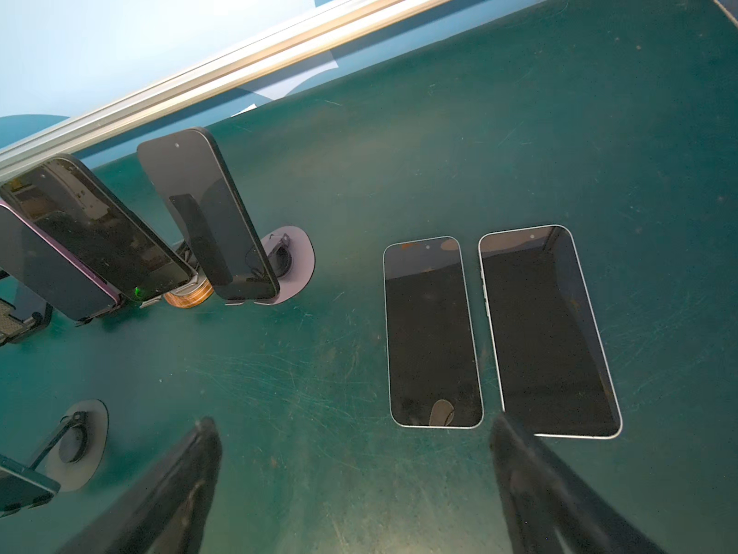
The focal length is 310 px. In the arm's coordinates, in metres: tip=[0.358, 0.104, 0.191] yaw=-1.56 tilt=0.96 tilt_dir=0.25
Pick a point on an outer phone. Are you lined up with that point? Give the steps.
Outer phone: at (556, 387)
Spot straight below the gripper: (417, 423)
Gap right in the picture ~ 0.102 m
Gap up in the picture ~ 0.021 m
Picture right, in the arm's axes = (cos(yaw), sin(yaw)) = (cos(-1.56), sin(-1.56)) = (0.011, -1.000)
Picture up, in the arm's axes = (-sin(yaw), cos(yaw)) = (1.000, 0.011)
Move = gap right * picture right + gap up * picture up = 0.102 * (0.011, -1.000) + 0.021 * (1.000, 0.011) = (0.022, -0.102) m
New position = tip + move = (0.358, 0.104) + (0.022, -0.102) = (0.380, 0.002) m
Distance to move = sqrt(0.022**2 + (-0.102)**2) = 0.104 m
Lined up (within 0.02 m)? 0.104 >= 0.02, so no
